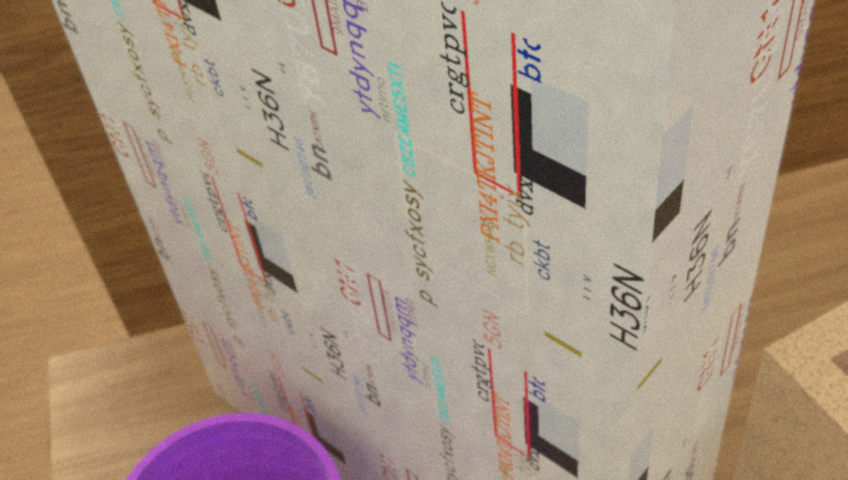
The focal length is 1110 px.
From the look of it, the surface at (604, 398) is twenty-four centimetres from the camera.
The depth of the surface at (785, 298) is forty-seven centimetres.
From the viewpoint of this photo, the surface at (213, 287) is thirty-eight centimetres away.
Given the surface at (370, 462) and the surface at (363, 359), the farther one from the lens is the surface at (370, 462).
